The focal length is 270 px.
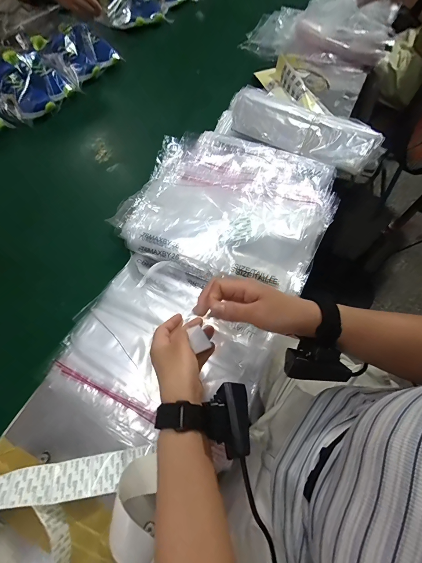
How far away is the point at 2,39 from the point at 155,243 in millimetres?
823

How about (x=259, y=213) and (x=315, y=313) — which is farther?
(x=259, y=213)

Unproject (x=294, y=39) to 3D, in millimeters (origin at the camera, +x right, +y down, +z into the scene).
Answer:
(244, -703, 778)

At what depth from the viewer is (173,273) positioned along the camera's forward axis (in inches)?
17.32

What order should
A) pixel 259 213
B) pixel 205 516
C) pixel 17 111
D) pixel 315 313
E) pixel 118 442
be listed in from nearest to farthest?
pixel 205 516, pixel 315 313, pixel 118 442, pixel 259 213, pixel 17 111

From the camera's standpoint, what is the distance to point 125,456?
1.070 ft

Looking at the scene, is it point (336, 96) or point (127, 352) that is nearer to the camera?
point (127, 352)

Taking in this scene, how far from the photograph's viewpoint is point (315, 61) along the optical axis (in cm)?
77.3

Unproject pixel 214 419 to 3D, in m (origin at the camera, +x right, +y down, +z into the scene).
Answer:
(0.003, 0.142, 0.274)

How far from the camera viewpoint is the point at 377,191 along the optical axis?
1.651 meters

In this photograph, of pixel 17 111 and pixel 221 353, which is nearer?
pixel 221 353

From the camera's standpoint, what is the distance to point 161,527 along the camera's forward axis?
0.231m

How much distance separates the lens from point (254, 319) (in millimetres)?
294

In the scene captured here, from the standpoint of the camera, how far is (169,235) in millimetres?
423

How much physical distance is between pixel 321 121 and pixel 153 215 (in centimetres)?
35.4

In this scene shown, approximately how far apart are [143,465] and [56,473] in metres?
0.094

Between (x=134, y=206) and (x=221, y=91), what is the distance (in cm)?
54.2

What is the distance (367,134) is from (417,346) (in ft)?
1.215

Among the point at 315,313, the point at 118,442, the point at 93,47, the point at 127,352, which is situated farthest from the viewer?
the point at 93,47

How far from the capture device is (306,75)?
0.757 meters

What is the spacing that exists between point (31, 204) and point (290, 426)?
792 millimetres

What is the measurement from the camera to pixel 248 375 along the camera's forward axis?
375 mm

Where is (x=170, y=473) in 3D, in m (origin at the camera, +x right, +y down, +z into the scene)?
(-0.039, 0.184, 0.257)
